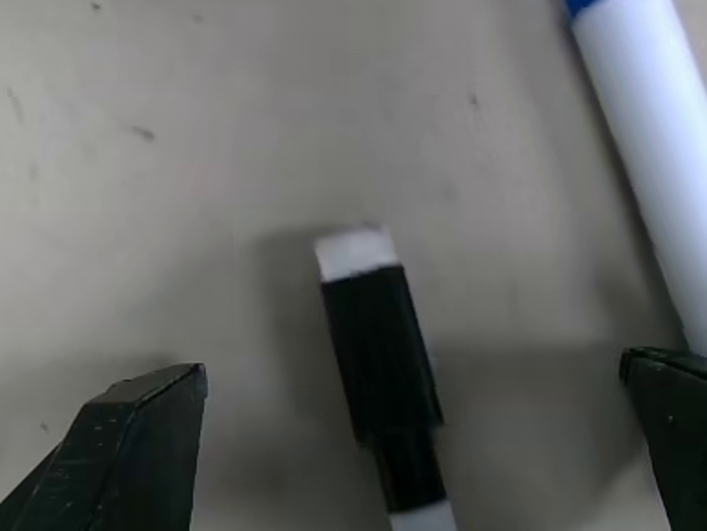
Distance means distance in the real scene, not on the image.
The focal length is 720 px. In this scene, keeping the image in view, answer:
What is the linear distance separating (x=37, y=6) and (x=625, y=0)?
102 mm

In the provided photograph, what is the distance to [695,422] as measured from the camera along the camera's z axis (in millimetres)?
84

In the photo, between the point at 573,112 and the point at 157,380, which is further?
the point at 573,112

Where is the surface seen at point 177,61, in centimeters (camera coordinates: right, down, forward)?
(-3.1, -3.6, 12.8)

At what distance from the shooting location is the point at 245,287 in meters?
0.119

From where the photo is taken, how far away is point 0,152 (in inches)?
5.09

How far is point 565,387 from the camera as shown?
0.111 m

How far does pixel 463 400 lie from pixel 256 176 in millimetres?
51

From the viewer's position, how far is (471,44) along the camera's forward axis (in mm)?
124

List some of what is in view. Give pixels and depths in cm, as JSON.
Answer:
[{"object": "black-capped marker", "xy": [387, 364], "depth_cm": 10.6}]

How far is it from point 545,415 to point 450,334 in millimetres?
19

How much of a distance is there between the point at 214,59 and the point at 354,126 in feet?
0.092

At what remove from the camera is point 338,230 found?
0.119 m

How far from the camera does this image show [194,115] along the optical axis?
12.6 centimetres

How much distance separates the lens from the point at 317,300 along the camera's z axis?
11.7 centimetres

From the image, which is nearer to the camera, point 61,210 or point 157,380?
point 157,380

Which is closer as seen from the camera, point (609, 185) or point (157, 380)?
point (157, 380)

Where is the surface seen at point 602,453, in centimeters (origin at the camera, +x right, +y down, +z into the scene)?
(3.8, 2.9, 10.9)
